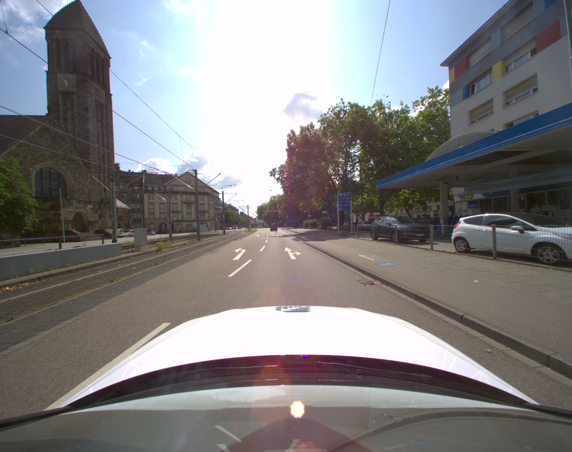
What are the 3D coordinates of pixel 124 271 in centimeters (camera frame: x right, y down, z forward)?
(-582, 161, 753)

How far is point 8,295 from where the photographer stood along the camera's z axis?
16.6ft

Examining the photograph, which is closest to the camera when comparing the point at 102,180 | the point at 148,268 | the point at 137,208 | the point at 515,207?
the point at 148,268

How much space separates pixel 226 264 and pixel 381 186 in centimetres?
1566

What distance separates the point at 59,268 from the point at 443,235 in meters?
14.3

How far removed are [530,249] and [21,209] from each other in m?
41.5

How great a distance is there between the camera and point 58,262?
24.7 ft

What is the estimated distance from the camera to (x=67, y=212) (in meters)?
33.7

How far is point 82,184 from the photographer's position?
134ft

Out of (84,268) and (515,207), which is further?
(515,207)

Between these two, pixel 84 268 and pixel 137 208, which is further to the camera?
pixel 137 208

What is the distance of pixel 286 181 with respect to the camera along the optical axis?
38043 millimetres

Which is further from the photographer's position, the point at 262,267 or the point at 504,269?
the point at 262,267

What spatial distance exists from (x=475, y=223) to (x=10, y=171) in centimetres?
4204

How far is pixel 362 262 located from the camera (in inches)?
298

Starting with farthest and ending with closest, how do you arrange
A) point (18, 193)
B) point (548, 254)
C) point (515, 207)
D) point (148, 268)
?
1. point (18, 193)
2. point (515, 207)
3. point (148, 268)
4. point (548, 254)

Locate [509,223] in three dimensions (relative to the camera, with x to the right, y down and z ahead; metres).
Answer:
(7.55, -0.04, 7.36)

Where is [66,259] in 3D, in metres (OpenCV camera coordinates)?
(-8.16, 1.26, 7.80)

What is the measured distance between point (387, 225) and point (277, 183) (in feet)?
87.7

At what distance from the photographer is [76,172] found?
3980 cm

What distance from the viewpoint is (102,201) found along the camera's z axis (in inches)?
1776

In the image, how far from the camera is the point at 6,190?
23.5 meters

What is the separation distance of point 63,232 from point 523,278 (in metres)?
45.7
